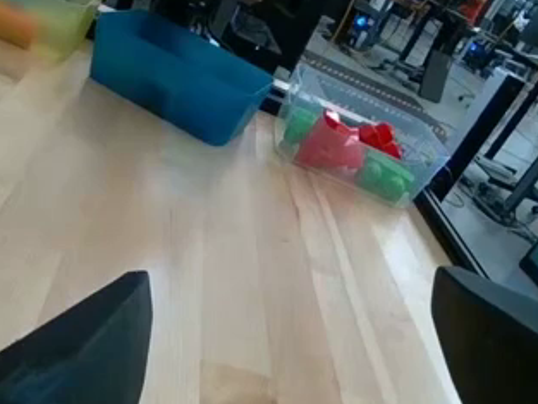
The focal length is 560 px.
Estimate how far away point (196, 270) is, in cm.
39.3
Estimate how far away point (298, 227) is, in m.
0.519
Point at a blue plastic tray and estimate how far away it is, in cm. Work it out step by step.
Position in the image: (181, 78)
Opposite edges: (95, 33), (252, 115)
Size in pixels = √((252 − 95)² + (115 − 33)²) = 177 px
Actual size ≈ 18.3 cm
Depth = focal length × actual size ÷ size in pixels = 560 × 18.3 ÷ 177 = 57.9 cm
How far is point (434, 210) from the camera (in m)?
0.678
